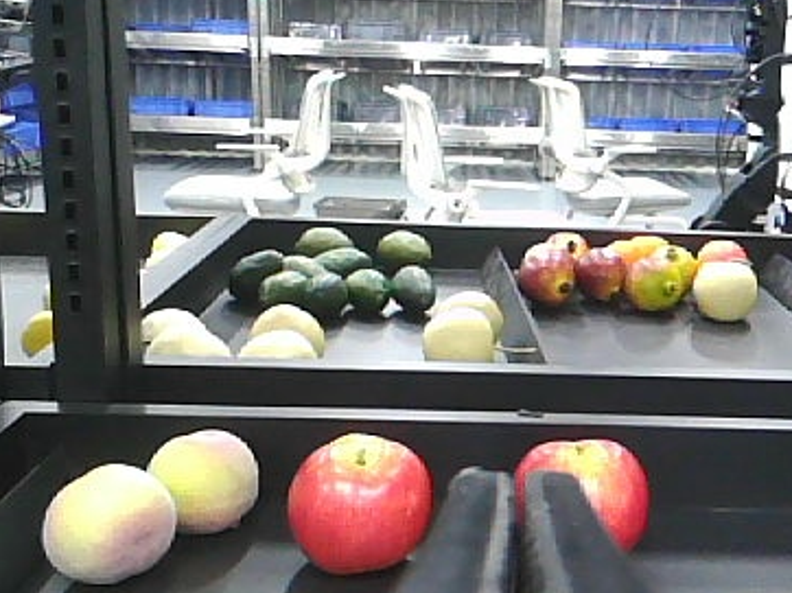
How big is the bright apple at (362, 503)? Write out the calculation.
Actual size ≈ 9.7 cm
Edges: (287, 503), (432, 503)
Size in the image = 432 - 287 = 145 px
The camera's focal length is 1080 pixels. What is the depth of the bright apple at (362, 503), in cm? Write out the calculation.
Distance = focal length × actual size / size in the image = 1080 × 9.7 / 145 = 72.2 cm
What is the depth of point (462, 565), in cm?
9.3
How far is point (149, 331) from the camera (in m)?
1.046
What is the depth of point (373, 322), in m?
1.328
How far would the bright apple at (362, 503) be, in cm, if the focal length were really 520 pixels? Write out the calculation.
Distance = focal length × actual size / size in the image = 520 × 9.7 / 145 = 34.8 cm
